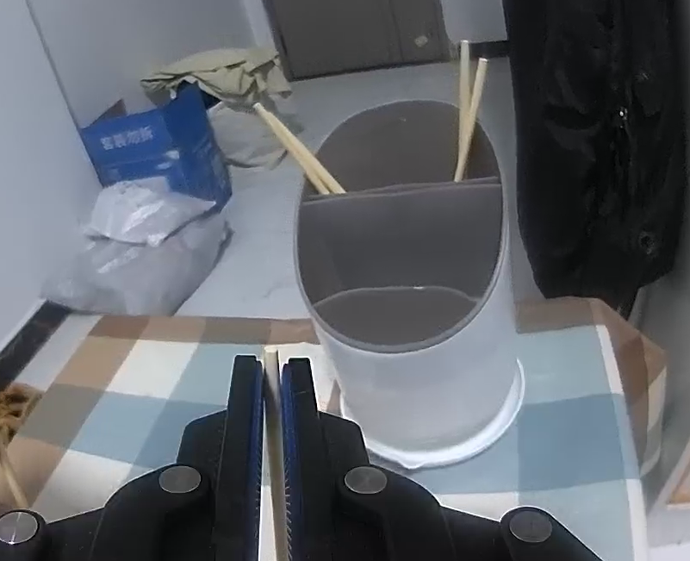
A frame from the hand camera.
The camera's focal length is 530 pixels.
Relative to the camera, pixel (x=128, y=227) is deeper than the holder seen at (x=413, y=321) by 88.1 cm.
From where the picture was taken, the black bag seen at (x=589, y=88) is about 36.7 cm away.
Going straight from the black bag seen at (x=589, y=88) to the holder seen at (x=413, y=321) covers 26.6 cm.
